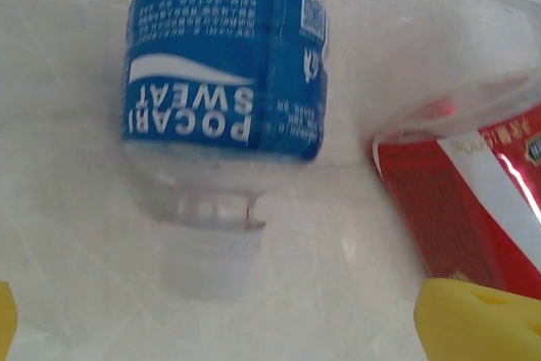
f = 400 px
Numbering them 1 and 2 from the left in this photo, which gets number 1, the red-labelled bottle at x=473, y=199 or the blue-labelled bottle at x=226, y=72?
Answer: The blue-labelled bottle.
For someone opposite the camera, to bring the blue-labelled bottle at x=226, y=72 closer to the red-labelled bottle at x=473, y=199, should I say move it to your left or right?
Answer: Left.
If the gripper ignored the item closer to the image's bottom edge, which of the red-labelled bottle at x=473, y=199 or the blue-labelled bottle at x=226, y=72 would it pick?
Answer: The blue-labelled bottle.
